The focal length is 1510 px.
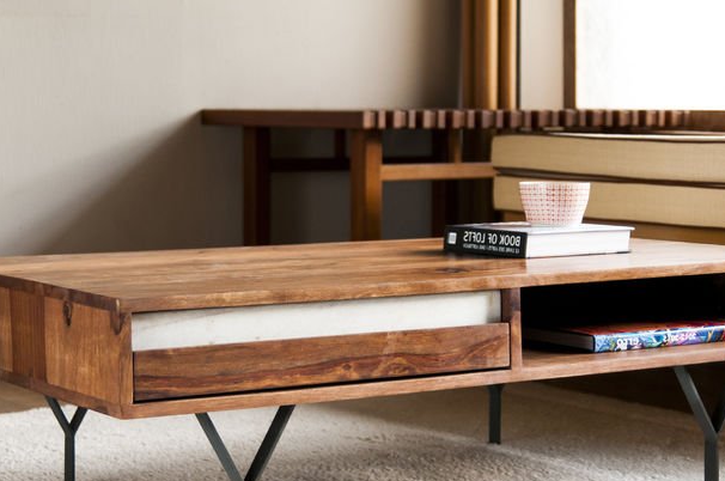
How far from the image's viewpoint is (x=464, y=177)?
3.97 meters

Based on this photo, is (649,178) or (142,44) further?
(142,44)

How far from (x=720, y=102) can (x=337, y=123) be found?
3.85ft

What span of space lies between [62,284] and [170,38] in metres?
2.26

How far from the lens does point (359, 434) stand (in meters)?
2.83

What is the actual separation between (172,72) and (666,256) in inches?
81.7

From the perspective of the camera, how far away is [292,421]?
9.70 feet

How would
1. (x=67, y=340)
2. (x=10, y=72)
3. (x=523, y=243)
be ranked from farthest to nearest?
1. (x=10, y=72)
2. (x=523, y=243)
3. (x=67, y=340)

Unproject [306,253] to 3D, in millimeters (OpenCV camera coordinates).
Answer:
(-87, 20, 2365)

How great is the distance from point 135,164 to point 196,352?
90.9 inches

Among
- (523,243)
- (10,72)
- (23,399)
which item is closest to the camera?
(523,243)

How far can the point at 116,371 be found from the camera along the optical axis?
1.78 meters

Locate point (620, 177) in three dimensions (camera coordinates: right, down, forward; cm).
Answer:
(58, -14, 340)

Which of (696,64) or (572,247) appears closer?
(572,247)

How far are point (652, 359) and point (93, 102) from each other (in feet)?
7.17

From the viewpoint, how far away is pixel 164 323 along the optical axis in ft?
5.96

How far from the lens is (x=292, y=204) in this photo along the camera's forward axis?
169 inches

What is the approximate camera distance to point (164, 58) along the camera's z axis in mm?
4089

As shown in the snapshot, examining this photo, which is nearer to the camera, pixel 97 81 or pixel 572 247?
pixel 572 247

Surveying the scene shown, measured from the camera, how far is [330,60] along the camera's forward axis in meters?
4.33

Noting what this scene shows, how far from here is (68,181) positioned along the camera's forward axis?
3.99 meters

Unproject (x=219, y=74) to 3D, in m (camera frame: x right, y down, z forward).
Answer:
(-0.39, -0.46, 4.17)

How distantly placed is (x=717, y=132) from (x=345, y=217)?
3.54 ft
